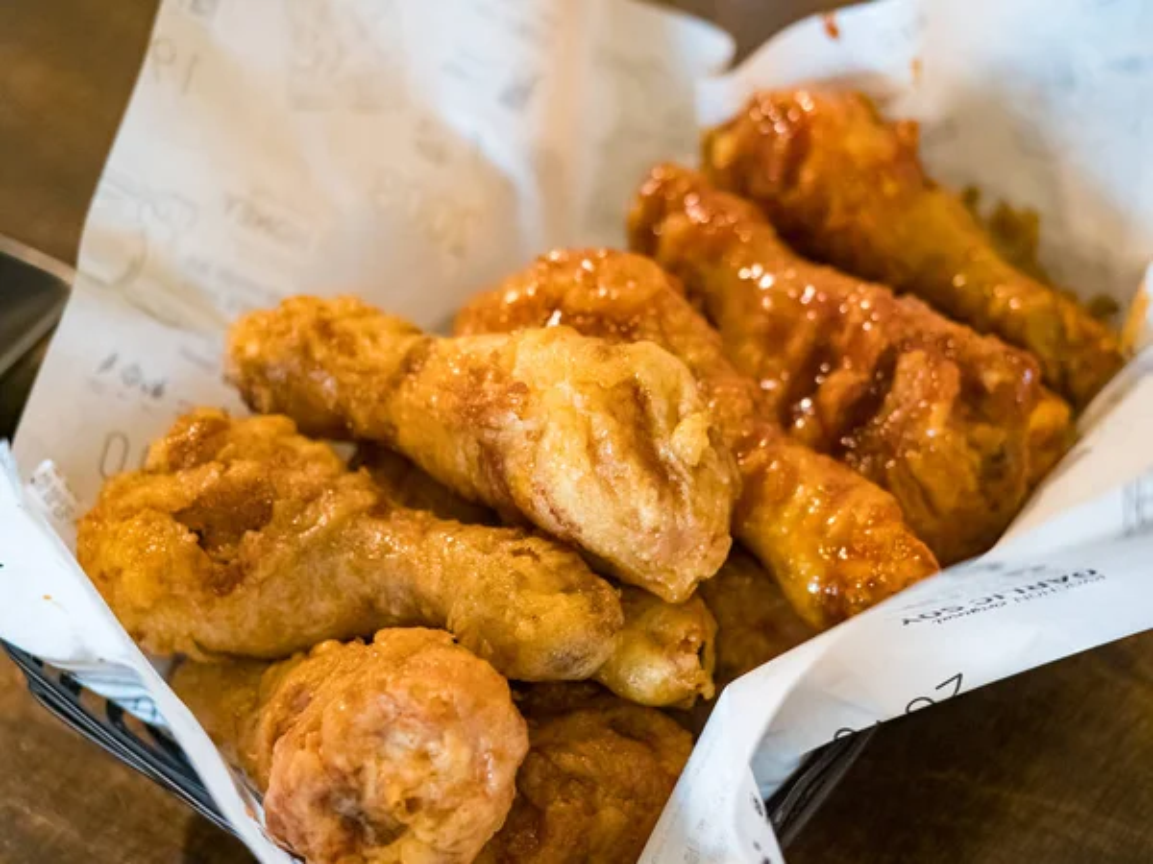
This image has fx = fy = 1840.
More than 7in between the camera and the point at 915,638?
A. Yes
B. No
A
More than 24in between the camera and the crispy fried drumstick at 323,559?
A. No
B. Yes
A
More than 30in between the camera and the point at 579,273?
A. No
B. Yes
A
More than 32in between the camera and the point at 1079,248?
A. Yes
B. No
B
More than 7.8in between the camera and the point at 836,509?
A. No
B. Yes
B
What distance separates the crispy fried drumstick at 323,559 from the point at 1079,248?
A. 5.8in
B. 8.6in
B
